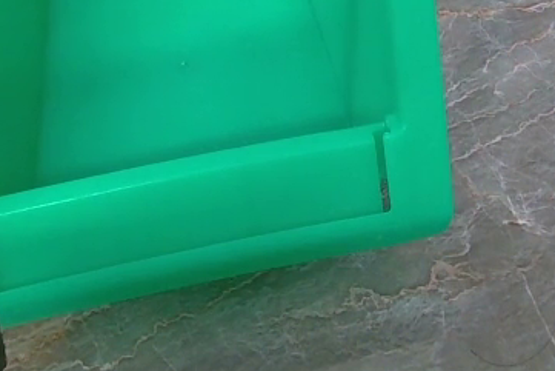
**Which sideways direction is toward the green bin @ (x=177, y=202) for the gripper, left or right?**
left

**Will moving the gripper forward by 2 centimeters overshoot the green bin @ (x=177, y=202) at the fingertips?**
no

